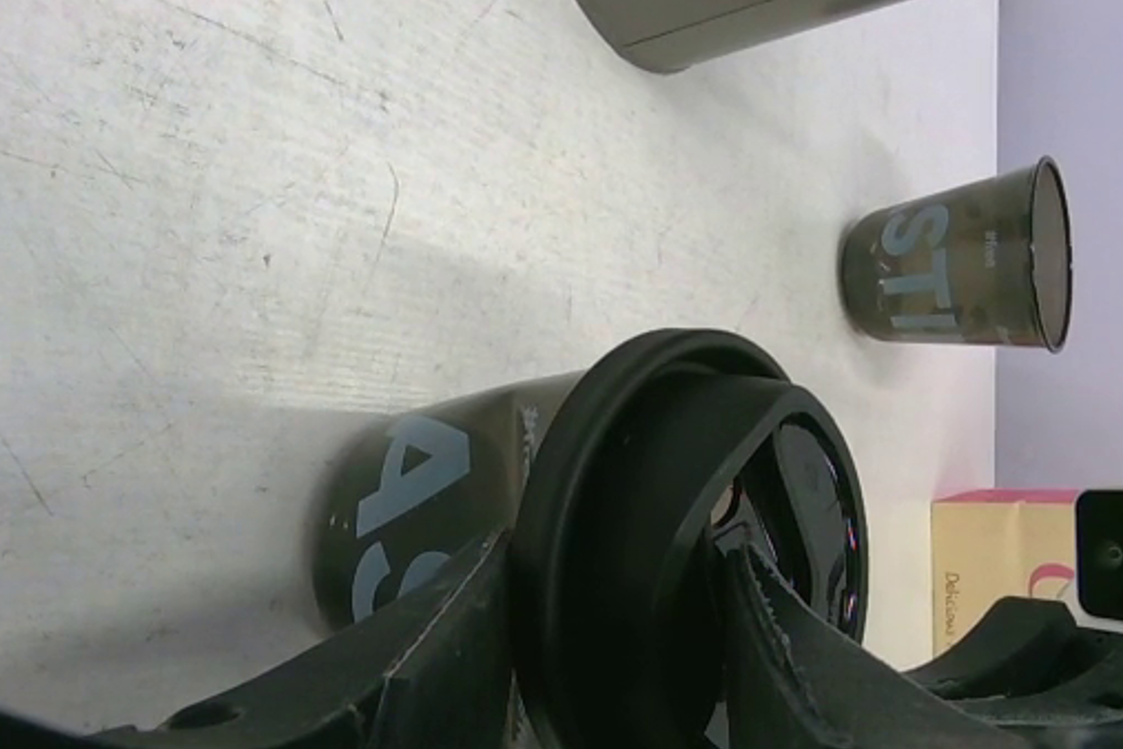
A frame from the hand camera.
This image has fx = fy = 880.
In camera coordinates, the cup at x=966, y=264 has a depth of thirty-nine centimetres.
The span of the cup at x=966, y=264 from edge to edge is seven centimetres.
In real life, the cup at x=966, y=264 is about twelve centimetres long.
